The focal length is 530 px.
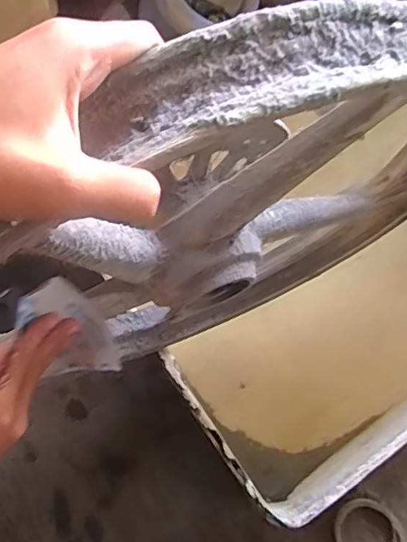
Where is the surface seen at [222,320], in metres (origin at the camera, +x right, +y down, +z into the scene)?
(0.018, 0.055, 0.646)

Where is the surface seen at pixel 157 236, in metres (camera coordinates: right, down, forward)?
(-0.036, -0.027, 0.389)

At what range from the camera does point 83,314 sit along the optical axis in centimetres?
44.0

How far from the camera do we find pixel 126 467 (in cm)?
72.7

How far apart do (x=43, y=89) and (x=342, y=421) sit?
652 mm

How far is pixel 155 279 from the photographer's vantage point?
0.398 m

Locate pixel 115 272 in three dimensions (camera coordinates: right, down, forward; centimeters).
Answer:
(-6.4, 0.0, 37.1)

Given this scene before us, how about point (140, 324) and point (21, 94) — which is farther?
point (140, 324)

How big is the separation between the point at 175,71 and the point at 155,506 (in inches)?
24.64

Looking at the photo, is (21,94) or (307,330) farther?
(307,330)

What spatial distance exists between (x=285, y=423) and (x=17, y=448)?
0.355 metres

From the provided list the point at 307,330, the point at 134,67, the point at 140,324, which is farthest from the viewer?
the point at 307,330

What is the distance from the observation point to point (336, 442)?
724 mm

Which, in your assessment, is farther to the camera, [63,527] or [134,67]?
[63,527]

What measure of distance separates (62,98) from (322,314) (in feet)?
2.083

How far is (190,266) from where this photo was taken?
389 millimetres

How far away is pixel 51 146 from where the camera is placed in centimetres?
19.6

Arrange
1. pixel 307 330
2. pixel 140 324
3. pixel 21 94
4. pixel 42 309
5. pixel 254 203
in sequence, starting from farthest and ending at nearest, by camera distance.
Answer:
pixel 307 330 > pixel 140 324 > pixel 42 309 > pixel 254 203 > pixel 21 94

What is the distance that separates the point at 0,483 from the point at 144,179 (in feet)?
2.030

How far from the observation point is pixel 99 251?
12.61 inches

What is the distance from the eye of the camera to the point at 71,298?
42.4 centimetres

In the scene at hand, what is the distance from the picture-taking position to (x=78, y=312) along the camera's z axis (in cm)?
43.6

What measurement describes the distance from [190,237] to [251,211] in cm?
4.7
